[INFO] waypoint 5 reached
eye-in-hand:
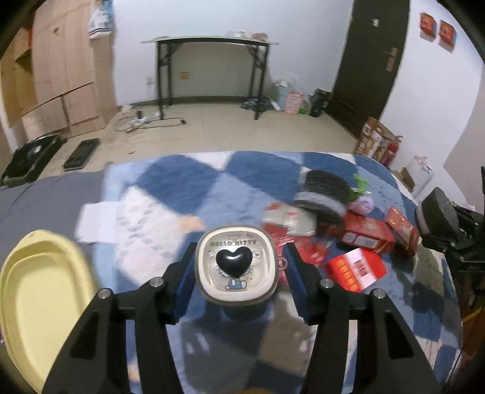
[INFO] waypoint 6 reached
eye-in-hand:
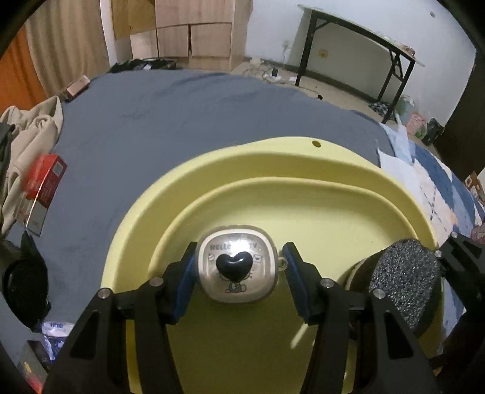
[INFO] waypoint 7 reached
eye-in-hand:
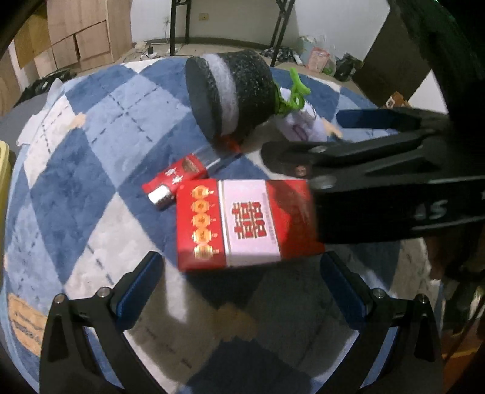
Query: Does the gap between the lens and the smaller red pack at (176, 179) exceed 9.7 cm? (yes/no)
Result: yes
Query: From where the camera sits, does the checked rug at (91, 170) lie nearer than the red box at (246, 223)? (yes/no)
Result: no
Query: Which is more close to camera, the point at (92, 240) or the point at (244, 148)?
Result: the point at (92, 240)
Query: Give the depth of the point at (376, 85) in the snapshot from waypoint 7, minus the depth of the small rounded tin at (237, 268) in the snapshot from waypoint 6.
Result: 103.2 cm
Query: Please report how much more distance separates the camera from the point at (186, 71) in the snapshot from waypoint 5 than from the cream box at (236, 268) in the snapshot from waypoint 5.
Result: 128.6 cm
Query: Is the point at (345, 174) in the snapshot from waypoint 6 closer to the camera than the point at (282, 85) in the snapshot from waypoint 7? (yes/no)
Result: yes
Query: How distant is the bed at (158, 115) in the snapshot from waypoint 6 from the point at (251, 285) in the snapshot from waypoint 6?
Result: 18.1 cm
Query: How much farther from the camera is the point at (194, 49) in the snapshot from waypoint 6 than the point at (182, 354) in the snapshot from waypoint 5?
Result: 96.6 cm
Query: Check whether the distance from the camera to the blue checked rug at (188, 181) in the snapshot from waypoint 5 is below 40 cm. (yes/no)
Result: yes
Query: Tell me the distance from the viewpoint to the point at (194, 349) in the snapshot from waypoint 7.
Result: 8.9 cm
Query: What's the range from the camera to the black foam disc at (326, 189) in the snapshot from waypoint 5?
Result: 20.4 cm
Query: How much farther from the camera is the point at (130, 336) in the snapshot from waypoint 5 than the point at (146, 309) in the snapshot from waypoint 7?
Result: 3.3 cm
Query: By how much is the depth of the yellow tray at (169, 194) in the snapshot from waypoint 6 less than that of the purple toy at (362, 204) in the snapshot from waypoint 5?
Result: 12.5 cm
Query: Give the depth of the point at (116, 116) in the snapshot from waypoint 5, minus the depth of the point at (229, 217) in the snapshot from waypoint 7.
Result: 121.3 cm
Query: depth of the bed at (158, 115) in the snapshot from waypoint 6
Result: 16.9 cm
